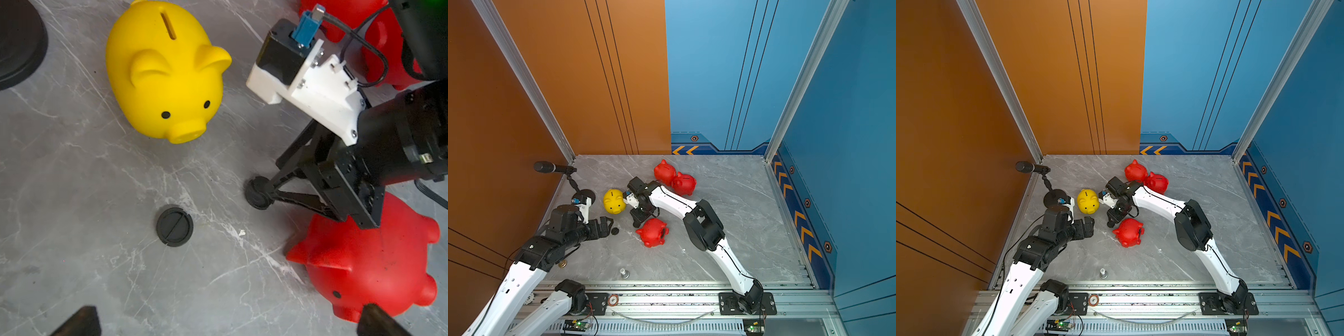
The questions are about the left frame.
(1) Which way should you move, and how far in each direction, so you point directly at the yellow piggy bank @ x=166, y=71?
Options: left: 1.9 inches; down: 2.2 inches | left: 1.9 inches; up: 2.2 inches | right: 1.9 inches; down: 2.2 inches | right: 1.9 inches; up: 2.2 inches
Solution: left: 1.9 inches; up: 2.2 inches
(2) How far must the end effector move forward until its tips are level with the yellow piggy bank @ x=166, y=71?
Options: 8.6 inches | 5.8 inches
Solution: 5.8 inches
